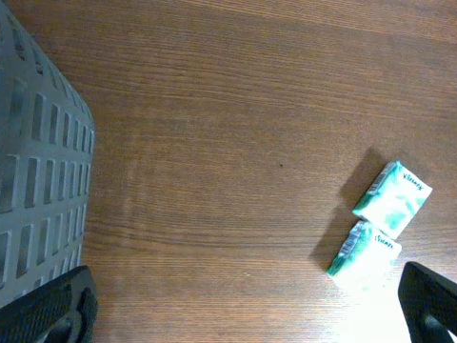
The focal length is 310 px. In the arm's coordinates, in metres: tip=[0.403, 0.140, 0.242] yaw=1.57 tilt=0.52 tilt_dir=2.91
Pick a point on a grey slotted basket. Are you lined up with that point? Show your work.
Grey slotted basket: at (18, 123)
Where the gripper would land: (218, 213)
Error right in the picture: about -0.103 m
Error up in the picture: about 0.058 m
Picture right, in the arm's axes = (cos(yaw), sin(yaw)) = (cos(1.57), sin(1.57)) = (0.001, 1.000)
Picture up, in the arm's axes = (-sin(yaw), cos(yaw)) = (-1.000, 0.001)
Move = error right * picture right + error up * picture up = -0.103 * (0.001, 1.000) + 0.058 * (-1.000, 0.001) = (-0.058, -0.103) m
Target = tip + move = (0.403, 0.140) + (-0.058, -0.103) = (0.345, 0.037) m
Length of the move = sqrt((-0.058)^2 + (-0.103)^2) = 0.118 m
Lined up (within 0.02 m)? 0.118 >= 0.02, so no
